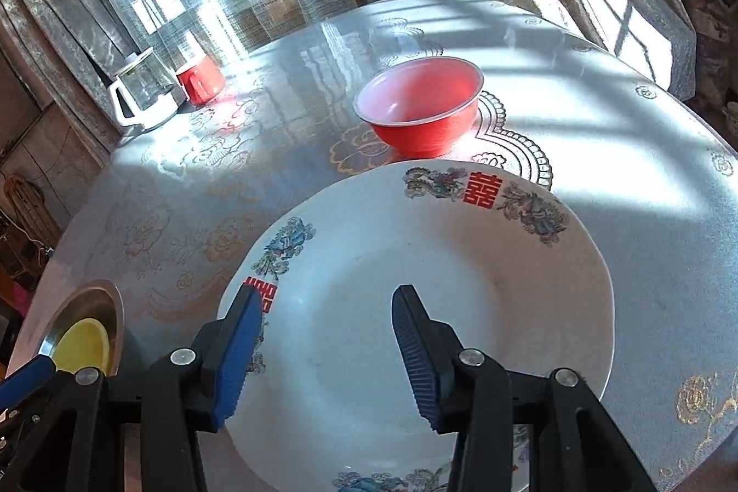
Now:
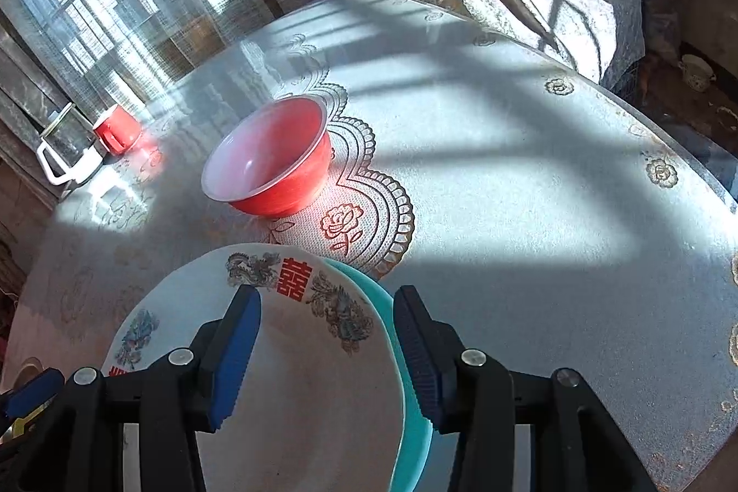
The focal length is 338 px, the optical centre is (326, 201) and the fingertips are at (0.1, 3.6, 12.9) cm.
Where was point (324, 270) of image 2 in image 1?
[515, 181]
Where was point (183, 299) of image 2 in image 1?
[348, 208]
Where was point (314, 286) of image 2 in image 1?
[506, 194]
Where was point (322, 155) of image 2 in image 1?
[473, 107]
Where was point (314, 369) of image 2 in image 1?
[503, 269]
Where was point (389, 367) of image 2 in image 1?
[592, 252]
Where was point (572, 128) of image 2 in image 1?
[658, 124]
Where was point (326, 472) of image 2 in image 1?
[532, 359]
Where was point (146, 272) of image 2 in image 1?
[251, 204]
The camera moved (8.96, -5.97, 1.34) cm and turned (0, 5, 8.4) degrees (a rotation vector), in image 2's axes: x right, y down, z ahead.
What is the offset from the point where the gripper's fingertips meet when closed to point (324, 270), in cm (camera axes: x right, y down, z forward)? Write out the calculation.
Match in image 1: (515, 181)
Lens distortion: too large to triangulate
Depth ~ 16.4 cm
Right of the camera = (x - centre x) * depth / focal length = (324 - 326) * 16.4 / 338 = -0.1 cm
Down from the camera = (y - centre y) * depth / focal length = (270 - 201) * 16.4 / 338 = 3.3 cm
Offset = (right, down, depth) - fingertips = (-0.1, 3.3, 16.4) - (0.1, 3.6, 12.9) = (-0.2, -0.3, 3.5) cm
Between the fingers? no
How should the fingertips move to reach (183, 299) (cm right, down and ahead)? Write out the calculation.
Match in image 1: (348, 208)
Lens distortion: too large to triangulate
Depth ~ 19.9 cm
Right of the camera ~ -9.3 cm
Down from the camera ~ 6.3 cm
Offset = (right, down, depth) - fingertips = (-9.3, 6.3, 19.9) - (0.1, 3.6, 12.9) = (-9.4, 2.7, 7.0) cm
Between the fingers? no
